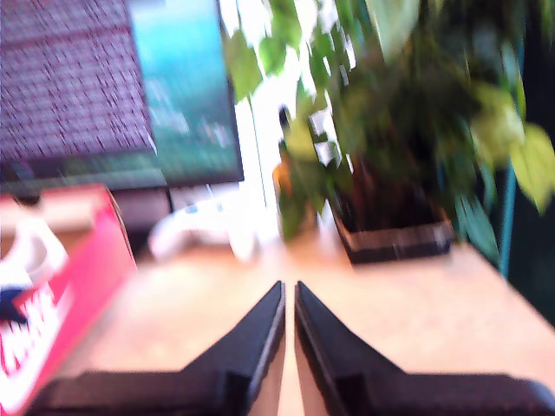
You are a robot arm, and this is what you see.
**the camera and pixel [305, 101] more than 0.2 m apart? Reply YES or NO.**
YES

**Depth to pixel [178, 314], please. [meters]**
0.430 m

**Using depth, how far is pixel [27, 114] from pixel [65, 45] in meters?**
0.100 m

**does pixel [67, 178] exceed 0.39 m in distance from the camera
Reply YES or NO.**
YES

